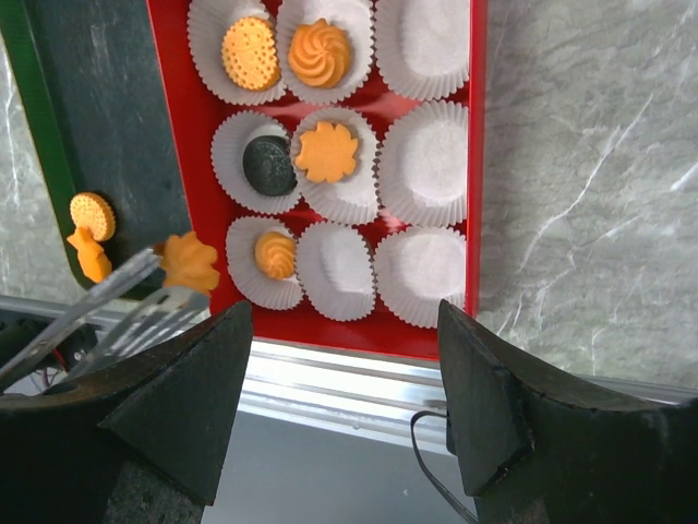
Query: Does the dark tray located at (83, 60) appear somewhere other than left of the photo's centre?
Result: no
Query: Mirror this picture across its horizontal midline: is the red tray located at (197, 114) now left or right of centre?
Result: left
Query: Are both of these false from the camera's view: 'the orange cookie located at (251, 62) is left of the gripper' and 'the gripper is right of the orange cookie'?
Result: no
Query: For someone facing the lens head-on, which arm, right or left, could reach the red tray located at (197, 114) without crossing their body?
Result: right
